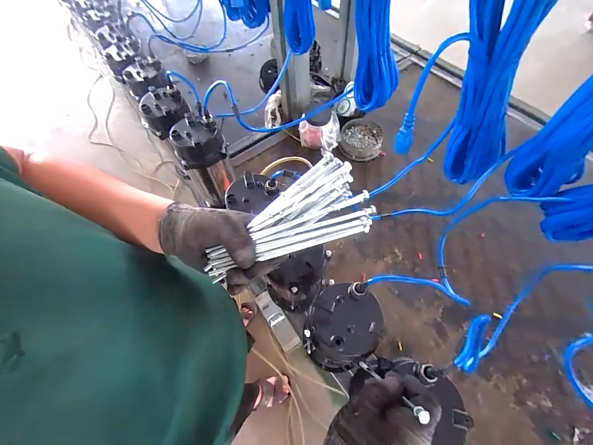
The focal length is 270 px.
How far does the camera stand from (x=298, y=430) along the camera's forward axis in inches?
46.59

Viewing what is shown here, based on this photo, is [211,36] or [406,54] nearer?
[406,54]

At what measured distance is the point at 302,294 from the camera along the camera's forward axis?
650 mm

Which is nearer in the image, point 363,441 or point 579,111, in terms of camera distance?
point 363,441

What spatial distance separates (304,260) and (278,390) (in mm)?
1023

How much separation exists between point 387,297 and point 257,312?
2.859 feet

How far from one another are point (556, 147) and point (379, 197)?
527 millimetres

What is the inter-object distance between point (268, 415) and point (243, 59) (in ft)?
5.459

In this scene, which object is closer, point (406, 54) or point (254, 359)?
point (406, 54)

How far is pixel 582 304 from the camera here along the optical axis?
604mm

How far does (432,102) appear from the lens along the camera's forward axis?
90.8 cm

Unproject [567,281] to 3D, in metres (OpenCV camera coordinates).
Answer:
(0.629, 0.137, 0.630)

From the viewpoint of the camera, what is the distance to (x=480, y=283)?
0.658 m

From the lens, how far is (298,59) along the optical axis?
37.49 inches

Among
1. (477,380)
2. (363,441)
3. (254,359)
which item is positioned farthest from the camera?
(254,359)

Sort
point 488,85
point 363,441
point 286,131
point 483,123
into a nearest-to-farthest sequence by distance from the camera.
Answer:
point 363,441 < point 488,85 < point 483,123 < point 286,131

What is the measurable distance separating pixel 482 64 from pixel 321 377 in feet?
4.073

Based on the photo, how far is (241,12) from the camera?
792 millimetres

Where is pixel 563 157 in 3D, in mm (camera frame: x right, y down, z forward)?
(330, -80, 336)

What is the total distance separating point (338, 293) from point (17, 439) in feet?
1.193

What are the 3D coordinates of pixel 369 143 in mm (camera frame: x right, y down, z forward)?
(240, -262, 897)

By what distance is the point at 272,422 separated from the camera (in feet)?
4.084

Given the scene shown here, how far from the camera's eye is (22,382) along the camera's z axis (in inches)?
6.75
